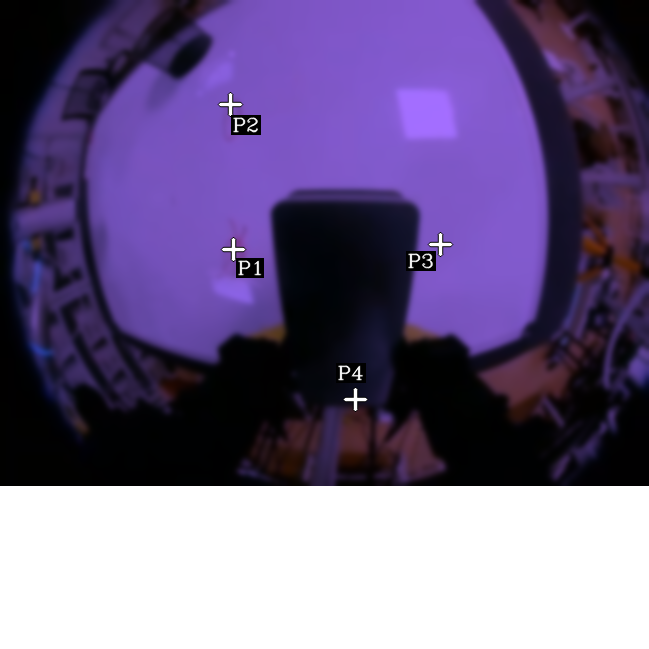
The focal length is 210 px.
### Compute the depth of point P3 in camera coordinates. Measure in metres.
Around 0.186 m

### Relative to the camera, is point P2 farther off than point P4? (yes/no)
Yes

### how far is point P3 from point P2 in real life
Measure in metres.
Around 0.264 m

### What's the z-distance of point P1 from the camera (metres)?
Around 0.206 m

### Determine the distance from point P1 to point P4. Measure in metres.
Around 0.182 m

